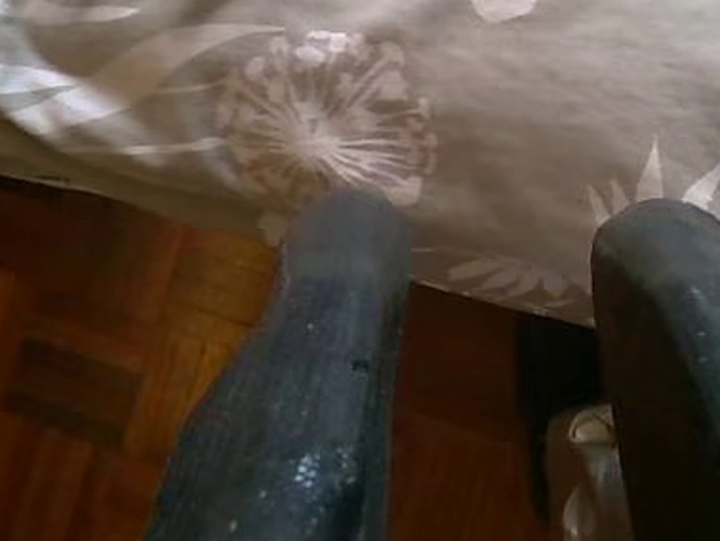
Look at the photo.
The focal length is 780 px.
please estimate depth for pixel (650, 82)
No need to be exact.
I'd estimate 240 millimetres.
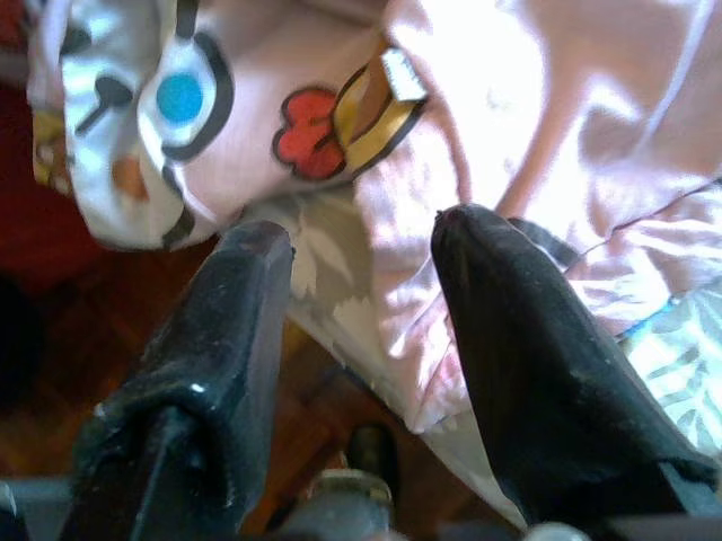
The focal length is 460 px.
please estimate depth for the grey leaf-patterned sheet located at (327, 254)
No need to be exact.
I'd estimate 281 millimetres.
